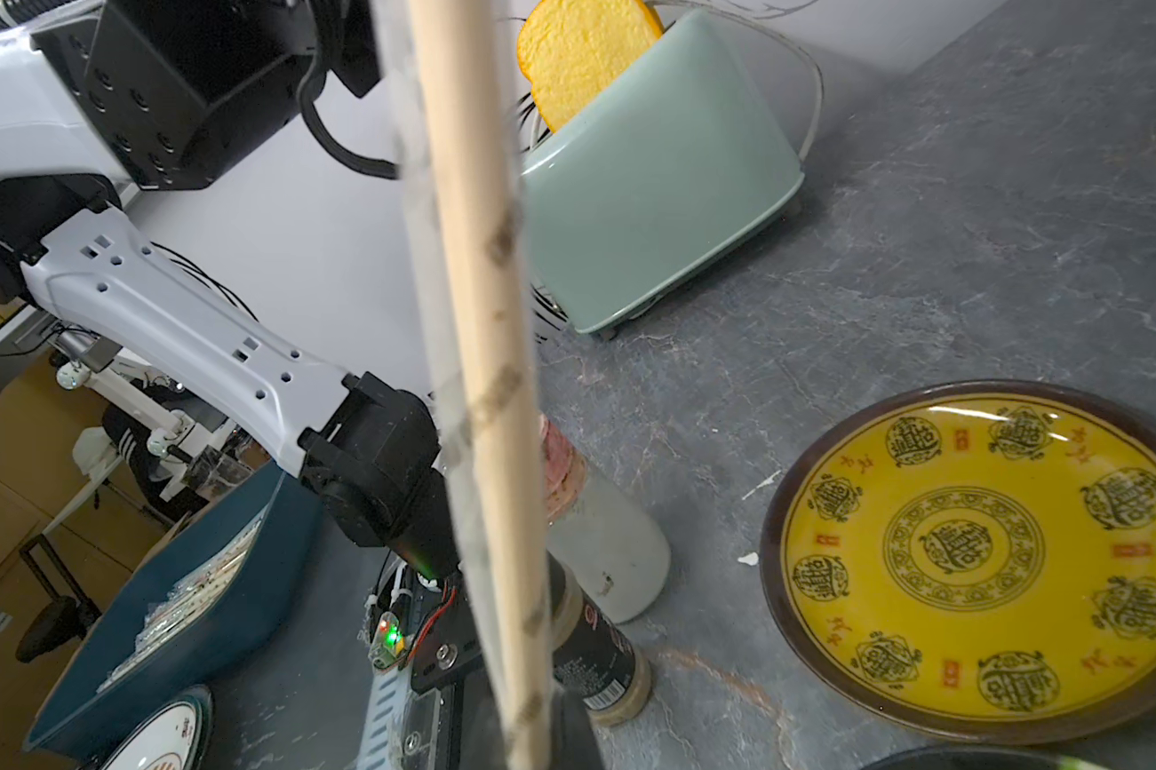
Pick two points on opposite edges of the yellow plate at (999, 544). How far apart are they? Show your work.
Real size ≈ 14.1 cm
Opposite edges: (998, 382), (998, 741)
Size in pixels = 741 − 382 = 359 px
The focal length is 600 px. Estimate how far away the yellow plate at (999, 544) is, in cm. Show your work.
Distance = focal length × real size ÷ size in pixels = 600 × 14.1 ÷ 359 = 23.6 cm
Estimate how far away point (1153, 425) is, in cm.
21.1
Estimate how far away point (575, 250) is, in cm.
50.9
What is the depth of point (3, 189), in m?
0.337
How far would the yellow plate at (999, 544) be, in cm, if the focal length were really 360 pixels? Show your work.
Distance = focal length × real size ÷ size in pixels = 360 × 14.1 ÷ 359 = 14.1 cm
